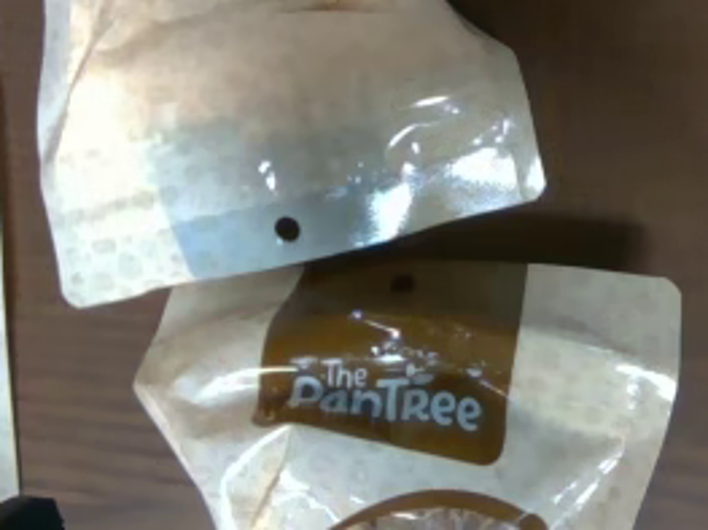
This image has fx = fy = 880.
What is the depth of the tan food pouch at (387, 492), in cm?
23.7
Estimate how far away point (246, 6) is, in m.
0.255
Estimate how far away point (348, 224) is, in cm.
25.8
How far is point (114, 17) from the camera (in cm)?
25.9
